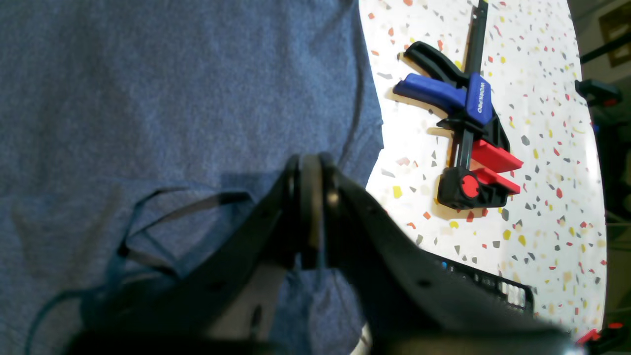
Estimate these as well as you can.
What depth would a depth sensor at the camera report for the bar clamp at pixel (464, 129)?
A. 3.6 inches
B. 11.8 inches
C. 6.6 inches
B.

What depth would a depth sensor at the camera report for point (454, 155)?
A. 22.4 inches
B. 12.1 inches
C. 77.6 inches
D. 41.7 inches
B.

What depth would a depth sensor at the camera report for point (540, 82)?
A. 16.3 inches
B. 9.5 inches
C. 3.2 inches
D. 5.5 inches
A.

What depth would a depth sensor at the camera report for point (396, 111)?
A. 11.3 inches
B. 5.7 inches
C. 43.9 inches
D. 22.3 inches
A.

